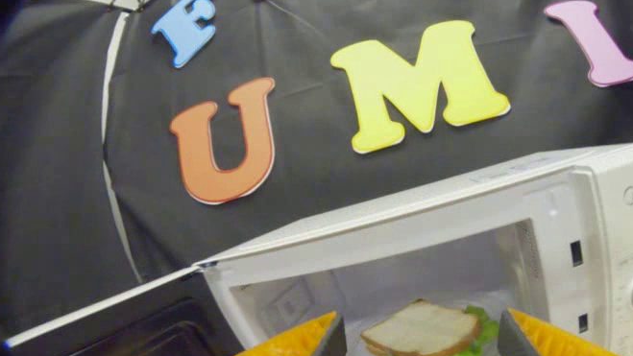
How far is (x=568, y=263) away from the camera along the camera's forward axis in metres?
0.17

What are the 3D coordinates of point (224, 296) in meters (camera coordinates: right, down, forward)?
(-0.100, 0.128, 0.279)

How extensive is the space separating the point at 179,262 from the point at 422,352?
2.218ft

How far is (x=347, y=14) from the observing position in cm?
67.4

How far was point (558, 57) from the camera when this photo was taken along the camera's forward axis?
1.573ft

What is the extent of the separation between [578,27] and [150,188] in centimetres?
121.1

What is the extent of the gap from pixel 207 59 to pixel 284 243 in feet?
2.44

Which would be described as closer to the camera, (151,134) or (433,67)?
(433,67)

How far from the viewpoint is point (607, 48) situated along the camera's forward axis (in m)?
0.42

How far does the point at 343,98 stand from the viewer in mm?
644

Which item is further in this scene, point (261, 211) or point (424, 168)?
point (261, 211)

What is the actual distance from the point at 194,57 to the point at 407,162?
2.294 feet

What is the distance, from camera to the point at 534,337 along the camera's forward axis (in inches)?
3.37

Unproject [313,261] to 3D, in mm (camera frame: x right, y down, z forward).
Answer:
(-5, 75, 239)

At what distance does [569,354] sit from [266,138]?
2.214 feet

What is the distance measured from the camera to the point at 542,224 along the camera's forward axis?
17.5 centimetres

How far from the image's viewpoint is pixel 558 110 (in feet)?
1.57

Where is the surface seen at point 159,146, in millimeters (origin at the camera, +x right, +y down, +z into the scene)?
(-455, -104, 791)

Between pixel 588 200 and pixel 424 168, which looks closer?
pixel 588 200

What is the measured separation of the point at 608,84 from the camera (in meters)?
0.42
